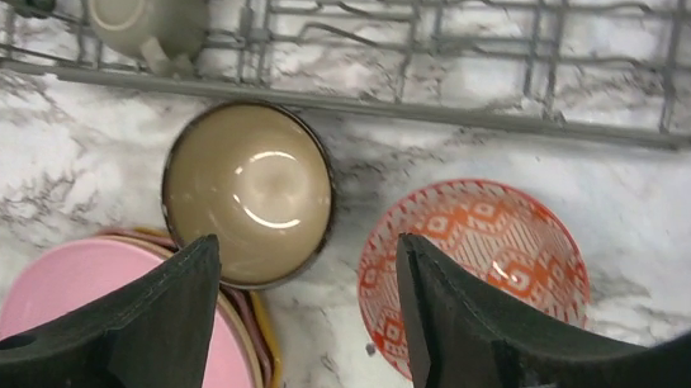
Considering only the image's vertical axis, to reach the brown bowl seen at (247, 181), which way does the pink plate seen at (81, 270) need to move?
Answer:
Up
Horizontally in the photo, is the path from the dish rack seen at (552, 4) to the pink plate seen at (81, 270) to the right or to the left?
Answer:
Left
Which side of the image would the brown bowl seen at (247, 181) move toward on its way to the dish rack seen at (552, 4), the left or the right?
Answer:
Right
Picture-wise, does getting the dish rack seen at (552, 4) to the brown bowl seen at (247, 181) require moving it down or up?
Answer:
Down
